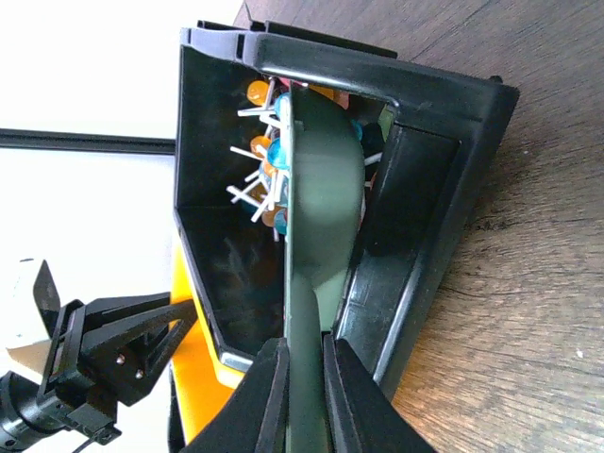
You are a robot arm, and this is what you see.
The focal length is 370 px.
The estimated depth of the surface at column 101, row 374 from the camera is 25.7 centimetres.
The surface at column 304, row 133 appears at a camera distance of 11.8 centimetres.
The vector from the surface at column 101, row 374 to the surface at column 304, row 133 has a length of 23.9 centimetres.
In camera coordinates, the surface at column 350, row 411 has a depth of 6.0 centimetres.
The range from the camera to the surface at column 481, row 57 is 12.6 centimetres.
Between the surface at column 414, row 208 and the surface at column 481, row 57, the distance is 6.4 centimetres.
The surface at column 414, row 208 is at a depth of 10.6 centimetres.
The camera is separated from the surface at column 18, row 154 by 67.8 centimetres.
